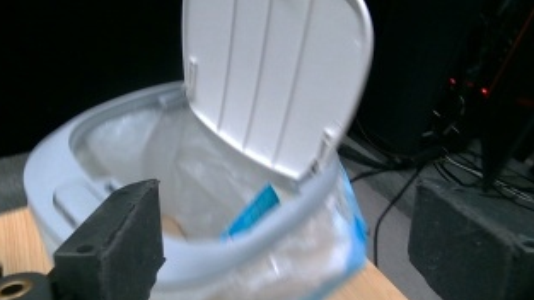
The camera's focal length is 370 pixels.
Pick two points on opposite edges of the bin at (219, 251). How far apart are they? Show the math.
Actual size ≈ 21.9 cm
Opposite edges: (26, 173), (345, 173)
Size in the image = 345 − 26 = 319 px
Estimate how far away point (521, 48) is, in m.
1.650
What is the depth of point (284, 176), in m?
0.300
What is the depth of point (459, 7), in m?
1.314
